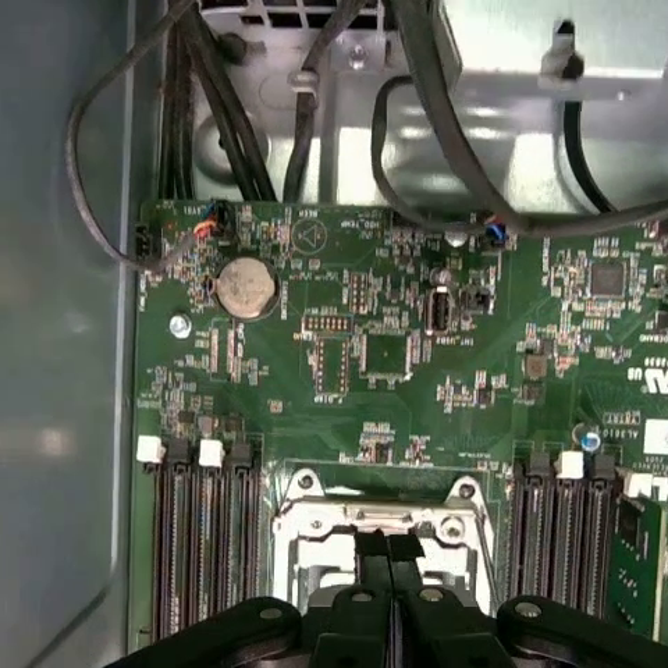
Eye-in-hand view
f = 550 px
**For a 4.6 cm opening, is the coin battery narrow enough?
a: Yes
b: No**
a

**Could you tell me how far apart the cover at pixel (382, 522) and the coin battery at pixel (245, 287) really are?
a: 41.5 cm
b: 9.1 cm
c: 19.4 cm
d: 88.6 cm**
b

